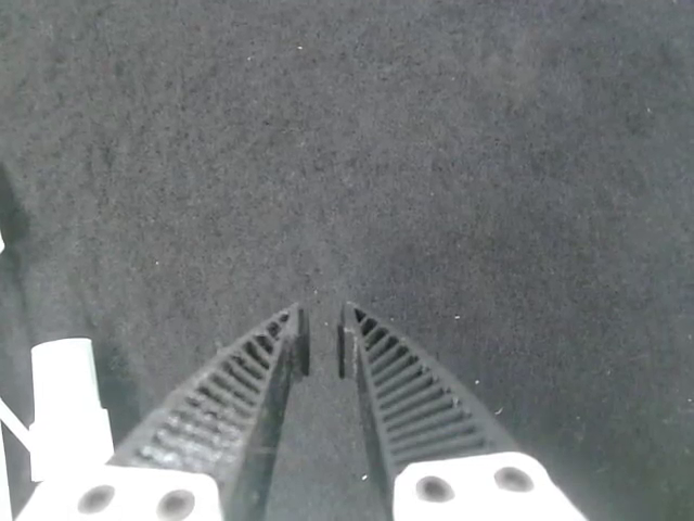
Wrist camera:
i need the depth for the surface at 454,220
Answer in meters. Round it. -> Approximately 0.18 meters
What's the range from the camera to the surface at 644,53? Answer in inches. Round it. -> Approximately 8 inches
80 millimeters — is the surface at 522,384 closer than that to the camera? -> No
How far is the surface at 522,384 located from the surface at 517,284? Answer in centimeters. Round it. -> Approximately 3 centimeters
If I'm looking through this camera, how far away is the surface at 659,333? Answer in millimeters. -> Approximately 172 millimeters
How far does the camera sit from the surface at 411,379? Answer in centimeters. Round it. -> Approximately 11 centimeters
